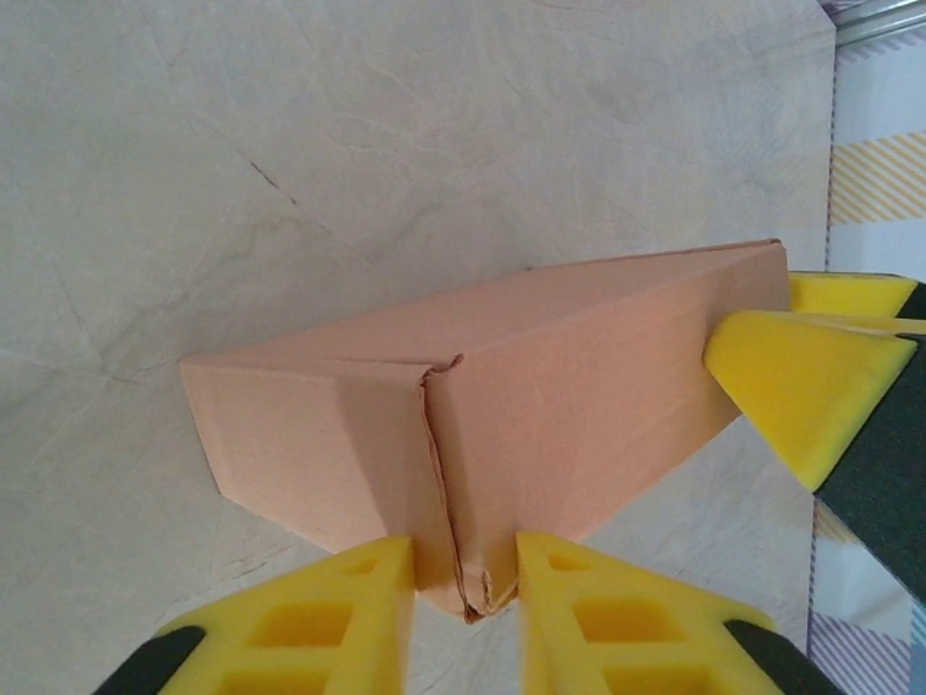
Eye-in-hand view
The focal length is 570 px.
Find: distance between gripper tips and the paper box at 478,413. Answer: Approximately 0.027 m.
